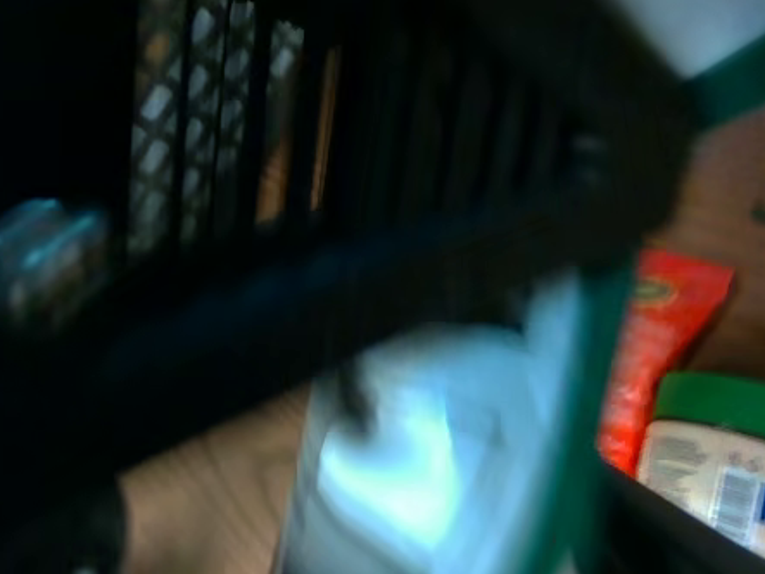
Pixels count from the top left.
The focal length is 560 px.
Q: In image terms, is the jar seen at column 736, row 433 left of the end effector?
(A) No
(B) Yes
A: A
